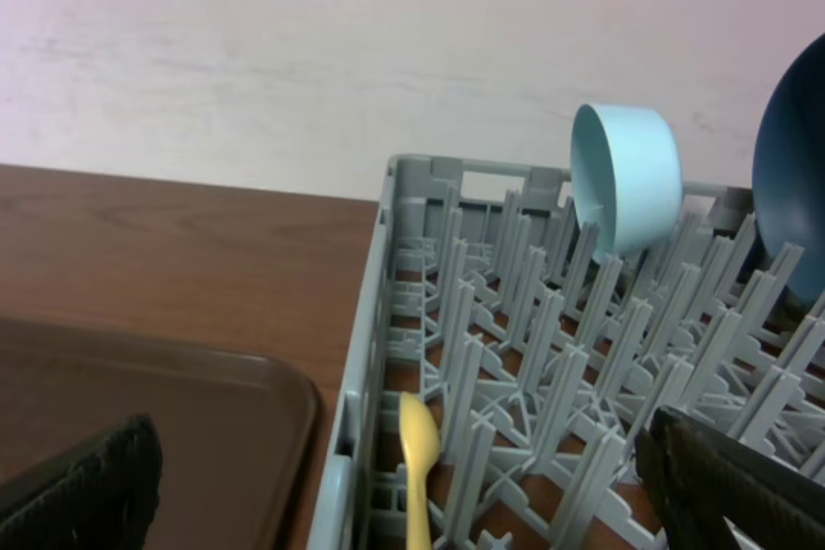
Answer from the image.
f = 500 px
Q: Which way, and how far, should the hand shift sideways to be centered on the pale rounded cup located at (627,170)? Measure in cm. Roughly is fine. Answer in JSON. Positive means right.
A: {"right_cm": 15}
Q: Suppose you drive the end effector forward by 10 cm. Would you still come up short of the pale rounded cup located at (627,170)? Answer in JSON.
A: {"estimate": true}
